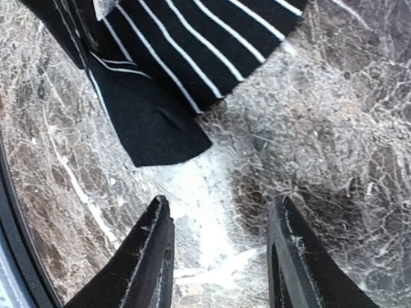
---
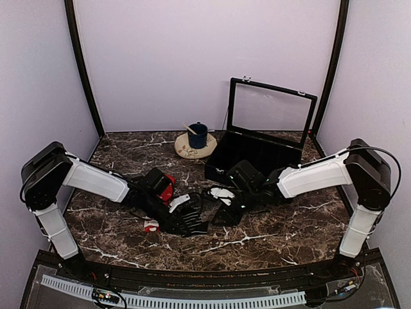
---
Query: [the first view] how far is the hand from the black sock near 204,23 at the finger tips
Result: 8.4 cm
